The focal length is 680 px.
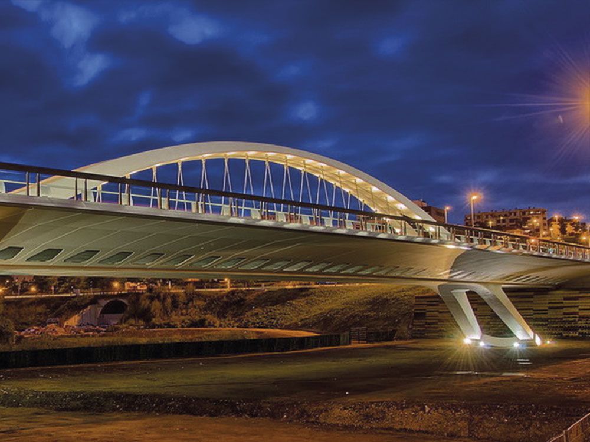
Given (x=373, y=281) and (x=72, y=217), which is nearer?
(x=72, y=217)

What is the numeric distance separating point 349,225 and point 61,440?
25263mm

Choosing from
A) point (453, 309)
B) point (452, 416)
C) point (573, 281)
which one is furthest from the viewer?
point (573, 281)

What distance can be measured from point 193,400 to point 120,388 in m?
5.68

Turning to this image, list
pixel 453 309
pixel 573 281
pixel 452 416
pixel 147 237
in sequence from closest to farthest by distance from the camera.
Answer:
pixel 452 416 → pixel 147 237 → pixel 453 309 → pixel 573 281

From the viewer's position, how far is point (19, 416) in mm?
20094

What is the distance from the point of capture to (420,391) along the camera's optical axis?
25.0m

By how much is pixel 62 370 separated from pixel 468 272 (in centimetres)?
3194

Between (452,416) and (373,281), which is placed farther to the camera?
(373,281)

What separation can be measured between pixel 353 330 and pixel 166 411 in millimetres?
46336

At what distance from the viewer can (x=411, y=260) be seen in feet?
147

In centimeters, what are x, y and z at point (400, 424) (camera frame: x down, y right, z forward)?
(548, 286, 1845)

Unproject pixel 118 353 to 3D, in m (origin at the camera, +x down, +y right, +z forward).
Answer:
(8.09, -10.80, 41.81)

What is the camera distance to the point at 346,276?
4306 cm

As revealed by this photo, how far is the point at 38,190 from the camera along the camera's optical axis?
22594 millimetres

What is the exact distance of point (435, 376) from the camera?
31.5 m

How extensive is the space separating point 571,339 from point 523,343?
8.53m

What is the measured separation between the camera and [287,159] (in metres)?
46.1

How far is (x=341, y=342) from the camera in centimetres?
5878

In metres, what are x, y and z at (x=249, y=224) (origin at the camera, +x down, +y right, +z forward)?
(0.14, -1.89, 28.72)

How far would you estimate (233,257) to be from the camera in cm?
3538

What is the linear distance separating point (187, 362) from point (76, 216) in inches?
783

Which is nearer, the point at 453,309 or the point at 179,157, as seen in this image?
the point at 179,157
